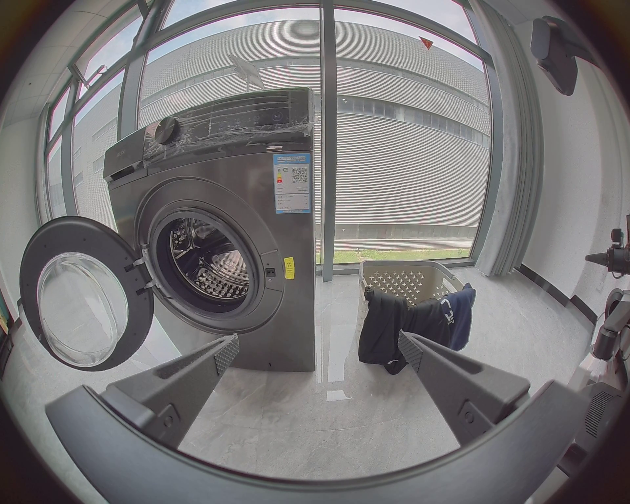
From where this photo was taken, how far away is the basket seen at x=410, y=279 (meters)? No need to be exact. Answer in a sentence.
The range from the camera to the basket seen at x=410, y=279 is 0.70 meters.

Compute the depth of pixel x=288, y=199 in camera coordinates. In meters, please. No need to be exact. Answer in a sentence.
The z-distance from the camera to pixel x=288, y=199 is 0.31 meters.

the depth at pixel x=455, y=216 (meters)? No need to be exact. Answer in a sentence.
The camera sees pixel x=455, y=216 at a depth of 1.18 meters.

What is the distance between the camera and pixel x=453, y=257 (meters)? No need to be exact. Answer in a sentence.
From the viewpoint of this photo, pixel x=453, y=257 is 1.36 meters away.

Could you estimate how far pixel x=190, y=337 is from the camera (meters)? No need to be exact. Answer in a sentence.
Along the camera's viewing axis, pixel x=190, y=337 is 0.50 meters out.

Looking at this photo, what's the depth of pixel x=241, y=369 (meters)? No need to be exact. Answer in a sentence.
The camera sees pixel x=241, y=369 at a depth of 0.57 meters.

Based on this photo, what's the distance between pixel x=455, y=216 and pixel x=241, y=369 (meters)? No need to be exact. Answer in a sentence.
Between pixel x=455, y=216 and pixel x=241, y=369, the distance is 1.79 meters.

